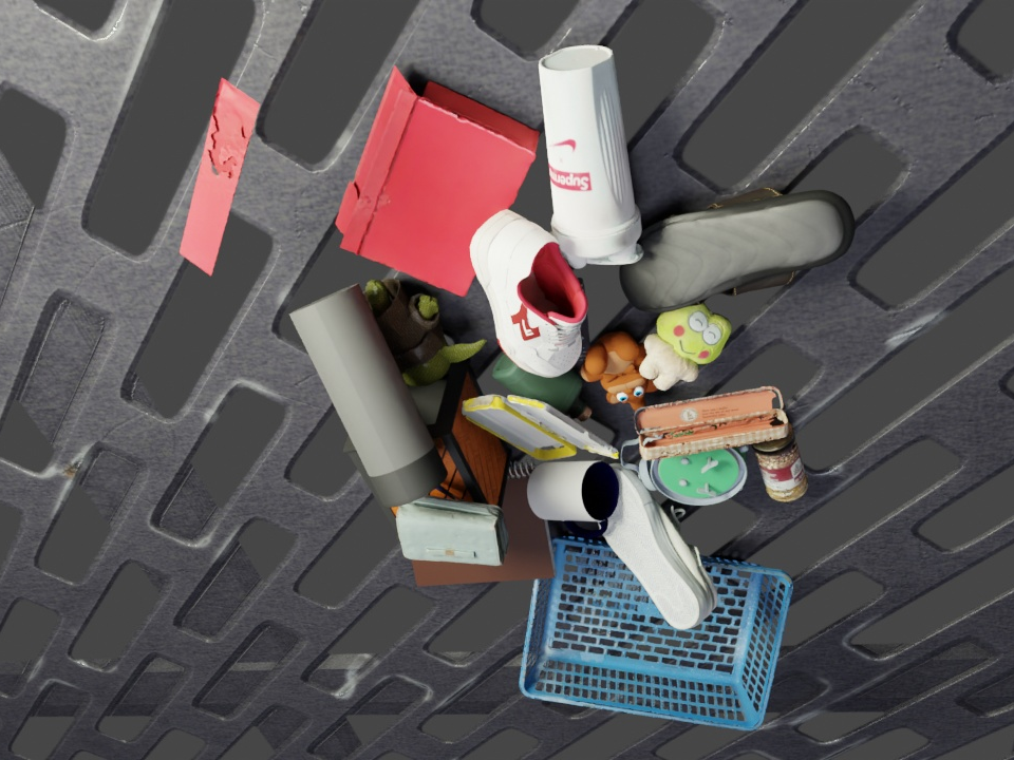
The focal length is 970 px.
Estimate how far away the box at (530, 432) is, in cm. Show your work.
Edge pixels: (462, 404), (617, 458)
Actual span across the view: about 20.5 cm
Span in pixels = sqrt((617 - 462)^2 + (458 - 404)^2) = 164 px
Distance = focal length * actual span / span in pixels = 970 * 20.5 / 164 = 121.2 cm
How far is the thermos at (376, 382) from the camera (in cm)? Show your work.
Edge pixels: (322, 298), (417, 499)
Actual span across the view: about 25.0 cm
Span in pixels = sqrt((417 - 322)^2 + (499 - 298)^2) = 222 px
Distance = focal length * actual span / span in pixels = 970 * 25.0 / 222 = 109.2 cm
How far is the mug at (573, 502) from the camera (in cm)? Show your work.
Edge pixels: (526, 498), (619, 498)
Actual span across the view: about 12.4 cm
Span in pixels = 619 - 526 = 93 px
Distance = focal length * actual span / span in pixels = 970 * 12.4 / 93 = 129.3 cm
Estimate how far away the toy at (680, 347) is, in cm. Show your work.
Edge pixels: (706, 306), (655, 388)
Actual span across the view: about 11.3 cm
Span in pixels = sqrt((706 - 655)^2 + (388 - 306)^2) = 97 px
Distance = focal length * actual span / span in pixels = 970 * 11.3 / 97 = 113.0 cm
